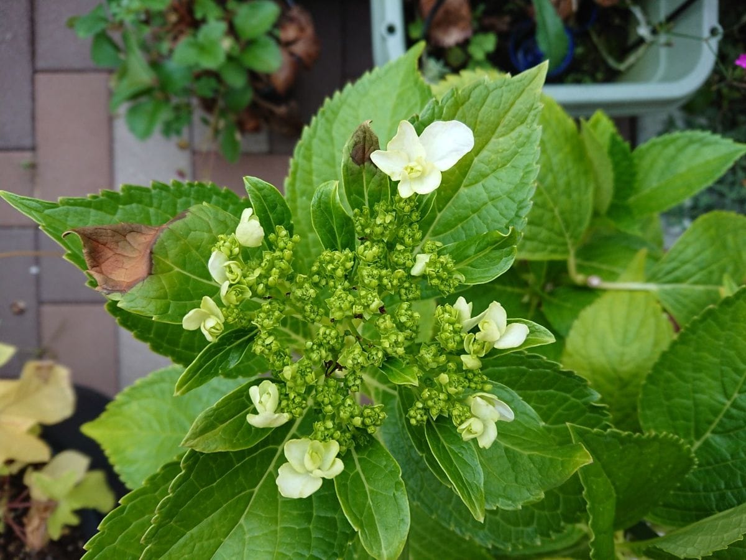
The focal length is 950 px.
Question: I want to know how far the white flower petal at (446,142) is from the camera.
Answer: 41.9 cm

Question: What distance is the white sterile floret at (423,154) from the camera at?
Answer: 41.5 cm

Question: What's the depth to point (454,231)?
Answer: 47.5 cm

